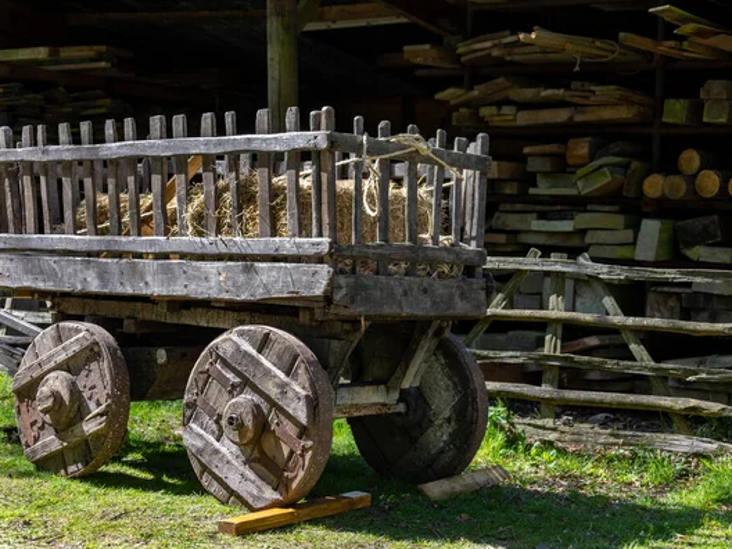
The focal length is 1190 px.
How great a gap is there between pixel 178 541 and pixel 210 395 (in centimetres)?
94

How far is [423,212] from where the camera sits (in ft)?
22.3

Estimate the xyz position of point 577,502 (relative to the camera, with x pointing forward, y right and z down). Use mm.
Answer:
(7133, 1263, 1362)

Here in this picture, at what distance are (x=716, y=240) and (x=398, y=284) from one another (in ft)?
14.2

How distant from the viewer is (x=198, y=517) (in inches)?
247

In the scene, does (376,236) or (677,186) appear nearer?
(376,236)

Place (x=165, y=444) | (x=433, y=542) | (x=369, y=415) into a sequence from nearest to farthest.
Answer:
1. (x=433, y=542)
2. (x=369, y=415)
3. (x=165, y=444)

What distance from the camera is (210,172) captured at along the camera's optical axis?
6.49 meters

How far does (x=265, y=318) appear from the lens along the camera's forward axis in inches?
261

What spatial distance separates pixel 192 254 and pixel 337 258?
0.95m

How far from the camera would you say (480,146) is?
22.8ft

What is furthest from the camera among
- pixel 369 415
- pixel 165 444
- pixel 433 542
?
pixel 165 444

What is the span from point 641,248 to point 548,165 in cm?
117

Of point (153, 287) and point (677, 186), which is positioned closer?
point (153, 287)

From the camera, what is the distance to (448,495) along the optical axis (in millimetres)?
6985

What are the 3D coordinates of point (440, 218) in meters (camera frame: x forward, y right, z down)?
(6.54, 0.41, -0.31)

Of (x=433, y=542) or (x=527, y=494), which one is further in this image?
(x=527, y=494)

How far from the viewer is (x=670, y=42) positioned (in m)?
9.68

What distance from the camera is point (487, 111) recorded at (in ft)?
35.4

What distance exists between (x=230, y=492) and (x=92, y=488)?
1100mm

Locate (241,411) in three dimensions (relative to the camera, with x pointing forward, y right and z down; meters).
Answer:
(6.19, -0.64, 0.71)

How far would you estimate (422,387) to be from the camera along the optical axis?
727 centimetres

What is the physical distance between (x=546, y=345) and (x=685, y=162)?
80.6 inches
